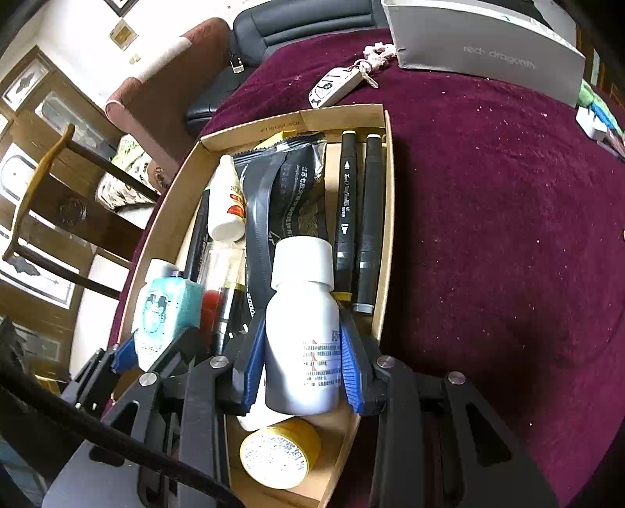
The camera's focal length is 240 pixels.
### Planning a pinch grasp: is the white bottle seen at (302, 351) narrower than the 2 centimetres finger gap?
no

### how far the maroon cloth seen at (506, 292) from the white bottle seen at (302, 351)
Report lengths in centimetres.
About 13.2 centimetres, straight-line.

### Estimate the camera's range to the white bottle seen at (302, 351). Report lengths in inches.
Somewhere near 3.6 inches.

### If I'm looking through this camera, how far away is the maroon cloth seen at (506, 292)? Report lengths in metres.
The camera is 0.110 metres from the maroon cloth seen at (506, 292).

